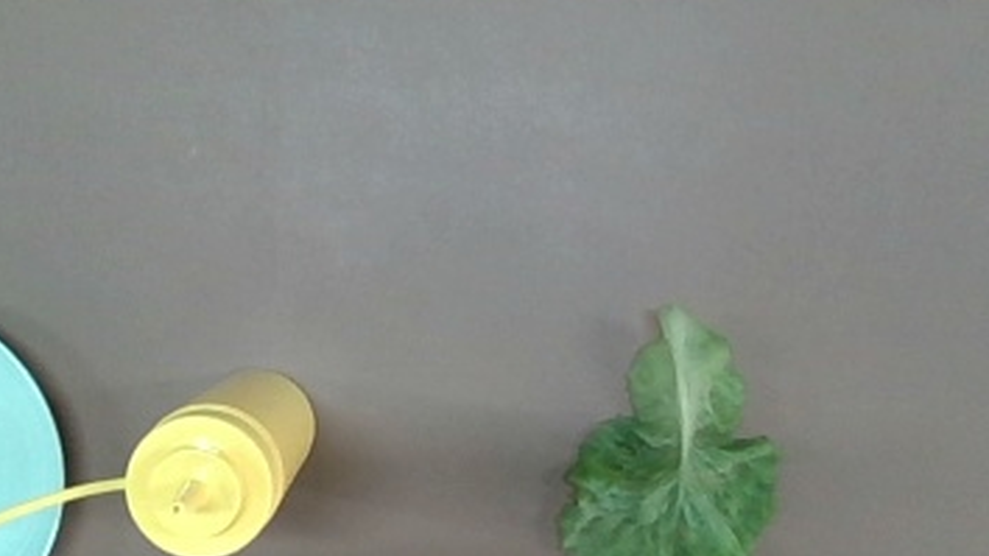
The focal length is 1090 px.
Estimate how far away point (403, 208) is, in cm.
59.5
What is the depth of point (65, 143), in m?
0.595
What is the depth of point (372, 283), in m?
0.600
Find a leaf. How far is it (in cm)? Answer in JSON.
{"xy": [671, 484], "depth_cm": 59.1}
